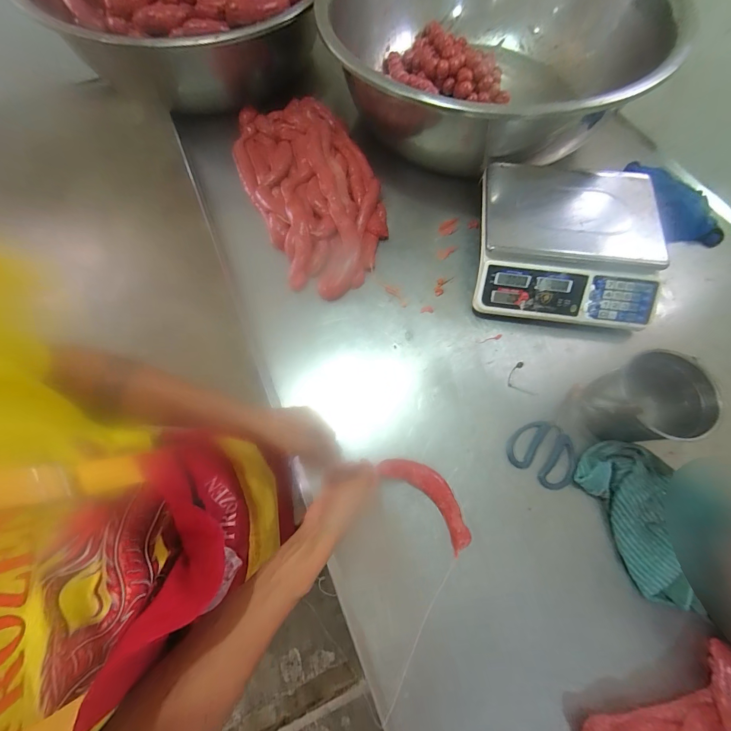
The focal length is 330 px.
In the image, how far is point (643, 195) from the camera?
0.629 m

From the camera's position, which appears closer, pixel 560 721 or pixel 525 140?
pixel 560 721

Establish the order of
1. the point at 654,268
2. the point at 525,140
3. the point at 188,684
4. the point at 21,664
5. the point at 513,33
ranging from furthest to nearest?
the point at 513,33 → the point at 525,140 → the point at 654,268 → the point at 188,684 → the point at 21,664

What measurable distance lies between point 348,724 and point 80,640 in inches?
49.38

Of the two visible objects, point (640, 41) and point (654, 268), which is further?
point (640, 41)

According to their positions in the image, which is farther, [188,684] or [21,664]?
[188,684]

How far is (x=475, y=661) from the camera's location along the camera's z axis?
48.2cm

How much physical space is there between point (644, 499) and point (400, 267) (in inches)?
23.00

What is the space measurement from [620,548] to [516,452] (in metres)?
0.197

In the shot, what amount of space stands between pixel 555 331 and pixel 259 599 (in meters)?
0.661

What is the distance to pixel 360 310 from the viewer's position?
670 mm

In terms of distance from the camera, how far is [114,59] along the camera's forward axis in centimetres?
69.9

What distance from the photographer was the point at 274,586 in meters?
0.358

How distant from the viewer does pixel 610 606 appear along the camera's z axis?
0.476 metres

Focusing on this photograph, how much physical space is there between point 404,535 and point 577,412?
0.368m

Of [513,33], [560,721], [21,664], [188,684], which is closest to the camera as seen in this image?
[21,664]

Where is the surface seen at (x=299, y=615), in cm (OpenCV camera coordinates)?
(-23.1, 87.6, 115.2)

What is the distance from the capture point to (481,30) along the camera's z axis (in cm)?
96.8

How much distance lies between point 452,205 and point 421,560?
73.6 cm

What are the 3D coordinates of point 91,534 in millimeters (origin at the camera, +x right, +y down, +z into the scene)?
(-202, 124, 241)

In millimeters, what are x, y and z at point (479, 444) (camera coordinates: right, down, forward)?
(203, 140, 584)

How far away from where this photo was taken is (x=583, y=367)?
622mm

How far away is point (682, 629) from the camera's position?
0.481 metres
